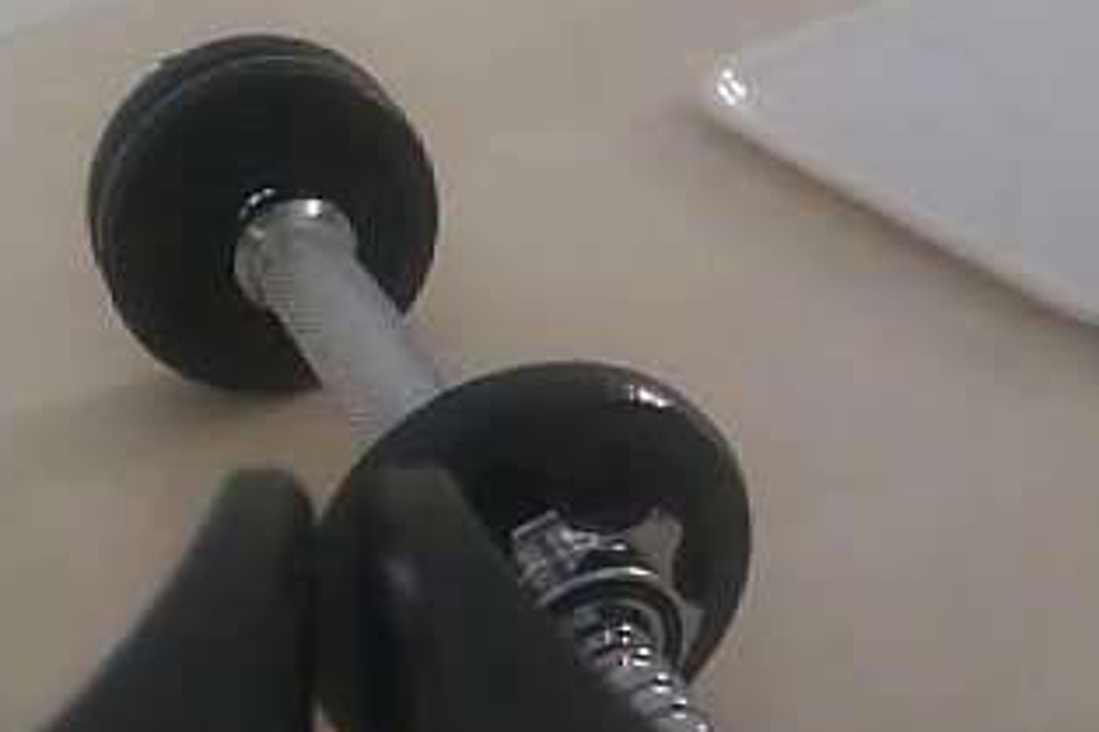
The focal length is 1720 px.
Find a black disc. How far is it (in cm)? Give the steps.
Pixel: (253, 117)
Edges: (120, 310), (393, 102)
Apparent size = sqrt((393 - 120)^2 + (310 - 102)^2) = 343 px
Physical size ≈ 8.4 cm
Depth = focal length * physical size / apparent size = 1720 * 8.4 / 343 = 42.1 cm
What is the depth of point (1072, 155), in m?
0.52
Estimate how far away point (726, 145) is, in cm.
55.1
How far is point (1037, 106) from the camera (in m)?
0.55
